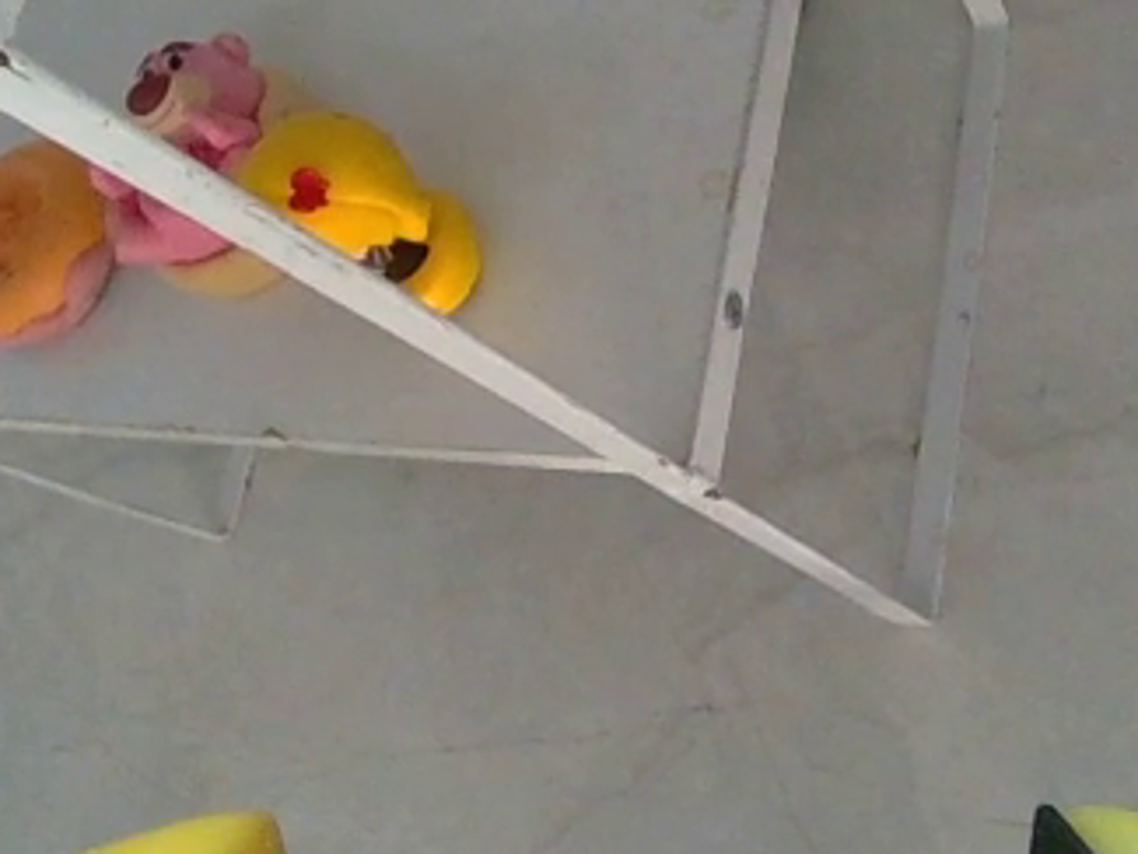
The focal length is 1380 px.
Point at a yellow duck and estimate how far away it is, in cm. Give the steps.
Position in the image: (327, 166)
Opposite edges: (269, 128), (478, 275)
Size in pixels = √((478 − 269)² + (275 − 128)²) = 256 px
Actual size ≈ 5.4 cm
Depth = focal length × actual size ÷ size in pixels = 1380 × 5.4 ÷ 256 = 29.1 cm
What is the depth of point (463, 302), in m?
0.31
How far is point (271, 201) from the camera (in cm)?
27.1
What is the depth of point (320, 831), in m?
0.48
